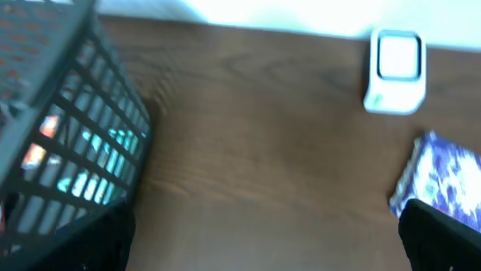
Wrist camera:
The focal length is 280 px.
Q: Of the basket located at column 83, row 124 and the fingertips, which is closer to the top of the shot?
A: The basket located at column 83, row 124 is nearer the top of the shot than the fingertips.
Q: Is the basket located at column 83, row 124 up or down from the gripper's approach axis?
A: The gripper should go down.
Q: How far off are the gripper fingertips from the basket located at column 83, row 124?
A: 25 cm.
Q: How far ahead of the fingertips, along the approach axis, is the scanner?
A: 36 cm or so.
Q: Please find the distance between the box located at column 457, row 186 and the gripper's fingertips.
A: I'd put it at 38 cm.
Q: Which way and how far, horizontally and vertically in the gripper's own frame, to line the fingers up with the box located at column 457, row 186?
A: Move the gripper 26 cm right and 18 cm down.
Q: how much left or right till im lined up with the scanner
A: 21 cm right or so.
